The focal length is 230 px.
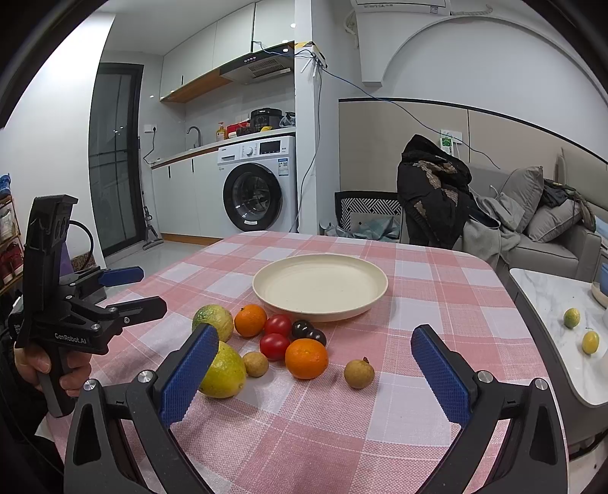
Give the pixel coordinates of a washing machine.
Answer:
(258, 186)

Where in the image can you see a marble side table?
(551, 304)

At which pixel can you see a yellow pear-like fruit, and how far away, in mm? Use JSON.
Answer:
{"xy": [224, 371], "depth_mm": 161}

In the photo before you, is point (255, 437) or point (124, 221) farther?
point (124, 221)

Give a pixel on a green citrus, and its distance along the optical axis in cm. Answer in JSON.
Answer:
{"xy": [213, 317], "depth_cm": 22.3}

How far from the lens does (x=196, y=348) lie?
0.084 metres

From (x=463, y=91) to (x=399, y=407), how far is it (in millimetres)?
2091

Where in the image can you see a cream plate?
(373,297)

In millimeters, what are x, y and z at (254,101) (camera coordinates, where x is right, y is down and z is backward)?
(-593, -1583, -1827)

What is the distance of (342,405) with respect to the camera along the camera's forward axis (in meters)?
0.169

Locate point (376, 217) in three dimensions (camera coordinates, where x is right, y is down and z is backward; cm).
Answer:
(48.8, -36.0, -179.9)

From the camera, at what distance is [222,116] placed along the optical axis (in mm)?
1988

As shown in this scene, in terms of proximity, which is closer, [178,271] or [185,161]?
[178,271]

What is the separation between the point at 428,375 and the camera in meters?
0.084

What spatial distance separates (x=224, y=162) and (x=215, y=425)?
5.592 feet

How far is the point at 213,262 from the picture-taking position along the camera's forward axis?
480mm

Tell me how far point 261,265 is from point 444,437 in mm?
413

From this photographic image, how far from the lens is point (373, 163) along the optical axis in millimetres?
1680

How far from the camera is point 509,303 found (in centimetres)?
27.3

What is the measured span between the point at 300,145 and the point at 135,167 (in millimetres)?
1849

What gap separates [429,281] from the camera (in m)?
0.360

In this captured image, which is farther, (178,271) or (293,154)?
(293,154)
